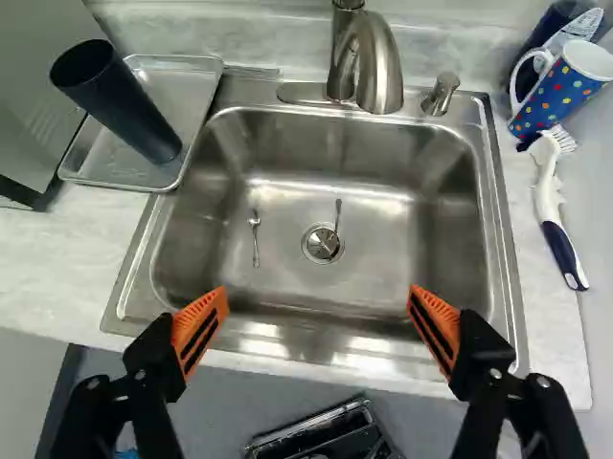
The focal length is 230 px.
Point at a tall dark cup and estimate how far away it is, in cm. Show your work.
Position in the image: (94, 56)
Opposite edges: (103, 124), (137, 81)
Size in the image = √((137 − 103)² + (124 − 81)²) = 55 px
Real size ≈ 7.8 cm
Depth = focal length × real size / size in the image = 230 × 7.8 / 55 = 32.6 cm
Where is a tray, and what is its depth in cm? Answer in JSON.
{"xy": [179, 83], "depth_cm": 49.3}
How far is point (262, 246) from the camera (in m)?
0.60
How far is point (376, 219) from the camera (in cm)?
61.5
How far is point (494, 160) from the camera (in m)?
0.42
